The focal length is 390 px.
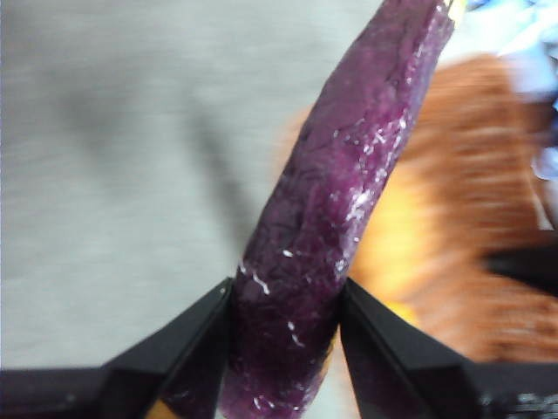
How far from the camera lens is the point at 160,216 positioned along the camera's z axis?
0.352 metres

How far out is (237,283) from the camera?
158mm

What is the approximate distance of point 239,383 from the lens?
159mm

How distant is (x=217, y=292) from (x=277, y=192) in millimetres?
47

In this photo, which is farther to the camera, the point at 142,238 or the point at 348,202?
the point at 142,238

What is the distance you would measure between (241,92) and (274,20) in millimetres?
105

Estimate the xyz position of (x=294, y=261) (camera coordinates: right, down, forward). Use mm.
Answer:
(3, 19, 146)

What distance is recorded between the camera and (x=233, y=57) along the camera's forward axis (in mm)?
413

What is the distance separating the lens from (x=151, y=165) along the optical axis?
0.357 m

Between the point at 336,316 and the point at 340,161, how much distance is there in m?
0.060

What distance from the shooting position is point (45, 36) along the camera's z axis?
33.1 centimetres

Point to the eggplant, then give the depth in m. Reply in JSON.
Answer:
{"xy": [349, 193], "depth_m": 0.141}

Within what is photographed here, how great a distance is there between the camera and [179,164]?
367mm

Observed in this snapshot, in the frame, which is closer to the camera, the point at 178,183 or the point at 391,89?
the point at 391,89

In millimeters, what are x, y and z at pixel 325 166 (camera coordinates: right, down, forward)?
(14, -16, 143)

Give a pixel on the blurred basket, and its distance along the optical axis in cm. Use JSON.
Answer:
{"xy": [488, 175], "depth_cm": 35.8}

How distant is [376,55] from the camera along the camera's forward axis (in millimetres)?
148

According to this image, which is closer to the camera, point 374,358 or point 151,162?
point 374,358
